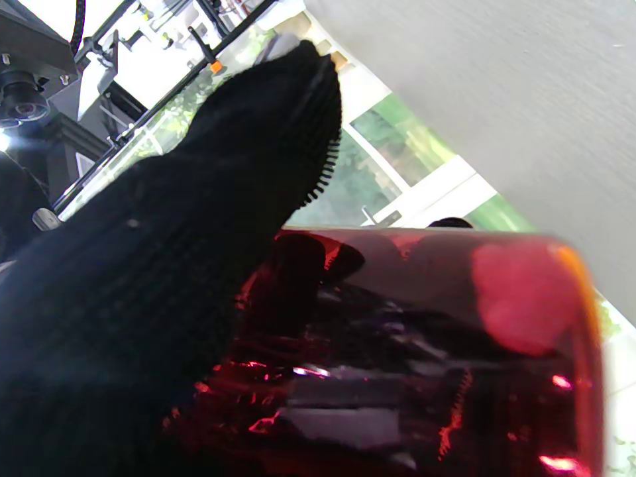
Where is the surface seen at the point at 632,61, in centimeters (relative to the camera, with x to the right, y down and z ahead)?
(17.5, -9.9, 23.2)

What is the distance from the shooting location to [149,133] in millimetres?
991

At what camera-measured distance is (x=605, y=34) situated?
237mm

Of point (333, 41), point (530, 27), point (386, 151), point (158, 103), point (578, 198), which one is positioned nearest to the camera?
point (530, 27)

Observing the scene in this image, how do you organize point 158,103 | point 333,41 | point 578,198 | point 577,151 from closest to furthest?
point 577,151 < point 578,198 < point 333,41 < point 158,103

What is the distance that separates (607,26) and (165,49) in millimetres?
2328

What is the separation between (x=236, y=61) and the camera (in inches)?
35.78

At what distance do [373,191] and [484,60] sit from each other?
0.278 meters

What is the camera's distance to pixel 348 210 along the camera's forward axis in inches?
24.61

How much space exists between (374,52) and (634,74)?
17.08 inches

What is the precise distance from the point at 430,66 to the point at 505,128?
12.7 centimetres

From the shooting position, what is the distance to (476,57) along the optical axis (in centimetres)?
36.9

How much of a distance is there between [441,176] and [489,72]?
222 millimetres

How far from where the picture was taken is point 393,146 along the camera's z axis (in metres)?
0.629

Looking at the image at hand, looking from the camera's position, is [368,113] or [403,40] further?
[368,113]

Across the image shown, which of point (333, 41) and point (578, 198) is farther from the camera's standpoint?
point (333, 41)

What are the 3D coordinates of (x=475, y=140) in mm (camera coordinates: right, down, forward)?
(192, -120, 486)

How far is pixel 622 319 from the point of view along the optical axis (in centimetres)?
43.3

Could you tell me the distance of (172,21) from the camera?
191.0 centimetres

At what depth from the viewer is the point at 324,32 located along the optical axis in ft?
2.663

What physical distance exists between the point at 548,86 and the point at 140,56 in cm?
256.1

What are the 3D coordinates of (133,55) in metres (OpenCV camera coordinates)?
(-1.200, -1.192, 2.249)

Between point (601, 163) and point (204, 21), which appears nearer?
point (601, 163)
